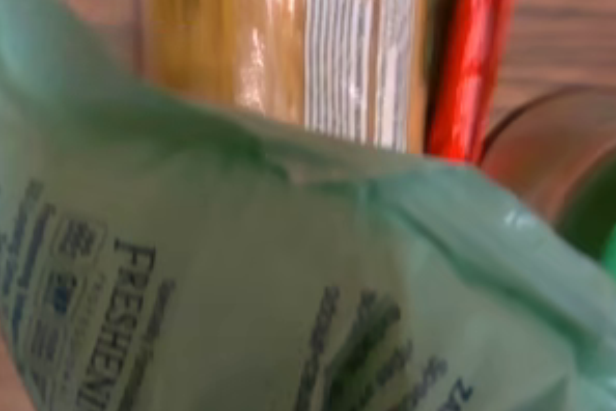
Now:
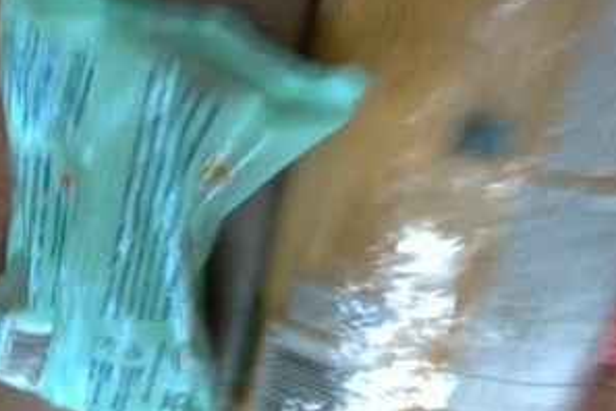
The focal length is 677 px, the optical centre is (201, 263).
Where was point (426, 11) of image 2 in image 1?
[205, 93]
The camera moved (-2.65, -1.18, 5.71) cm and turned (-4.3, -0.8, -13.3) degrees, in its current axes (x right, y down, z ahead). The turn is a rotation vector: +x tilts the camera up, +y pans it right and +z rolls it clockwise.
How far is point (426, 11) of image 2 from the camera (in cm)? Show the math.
Match in image 1: (205, 93)
Lens distortion: small
Without the rotation = (205, 93) rotated by (4.3, 0.8, 13.3) degrees = (260, 45)
Parallax in x = 260 - 426 = -166 px
Pixels from centre = 260 - 201 = 59 px
Depth = (focal length × move right - pixels from centre × move ahead) / parallax = (677 × (-2.65) - 59 × 5.71) / (-166) = (-1794.05 - 336.89) / (-166) = -2130.94 / (-166) = 12.8 cm
